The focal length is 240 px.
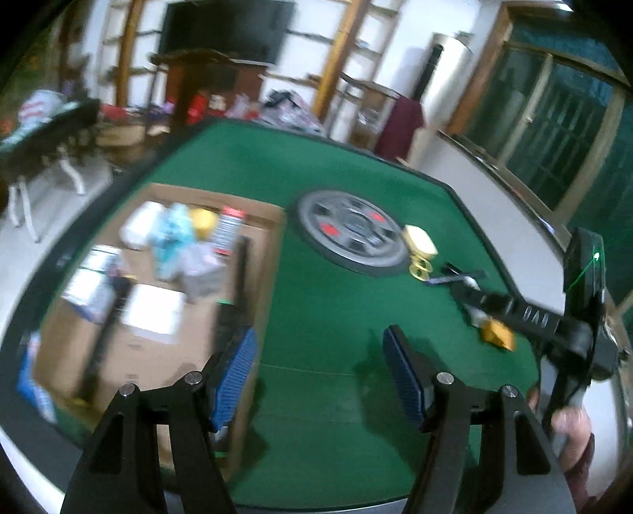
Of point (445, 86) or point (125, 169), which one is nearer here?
point (125, 169)

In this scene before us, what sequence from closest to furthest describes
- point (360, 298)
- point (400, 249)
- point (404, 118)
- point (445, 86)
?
point (360, 298), point (400, 249), point (404, 118), point (445, 86)

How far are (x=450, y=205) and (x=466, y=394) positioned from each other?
0.715 m

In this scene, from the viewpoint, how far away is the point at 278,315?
0.243 meters

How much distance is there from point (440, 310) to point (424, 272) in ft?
0.235

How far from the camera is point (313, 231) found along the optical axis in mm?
348

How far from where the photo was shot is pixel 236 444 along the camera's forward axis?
5.04 inches

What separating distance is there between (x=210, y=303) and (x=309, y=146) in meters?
0.518

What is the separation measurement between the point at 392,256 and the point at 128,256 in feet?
1.201

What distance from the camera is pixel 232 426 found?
0.151m

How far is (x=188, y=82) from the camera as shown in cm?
61.8

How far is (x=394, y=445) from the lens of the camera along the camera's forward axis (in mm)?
179

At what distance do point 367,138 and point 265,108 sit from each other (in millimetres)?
1009

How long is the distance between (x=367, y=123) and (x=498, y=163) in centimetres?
93.8

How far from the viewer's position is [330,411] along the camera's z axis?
0.191 m

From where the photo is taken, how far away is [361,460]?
164 millimetres

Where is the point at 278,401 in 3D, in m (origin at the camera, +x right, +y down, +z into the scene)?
(-0.033, 0.113, 0.186)

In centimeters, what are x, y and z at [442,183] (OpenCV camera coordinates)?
(44.7, -30.7, 74.3)

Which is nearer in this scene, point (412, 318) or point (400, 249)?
point (412, 318)

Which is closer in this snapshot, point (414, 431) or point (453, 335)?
point (414, 431)

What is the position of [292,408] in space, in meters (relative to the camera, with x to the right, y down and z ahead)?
(-0.020, 0.119, 0.185)

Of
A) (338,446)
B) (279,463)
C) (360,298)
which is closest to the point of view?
(279,463)

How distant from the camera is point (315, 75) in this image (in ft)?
5.182
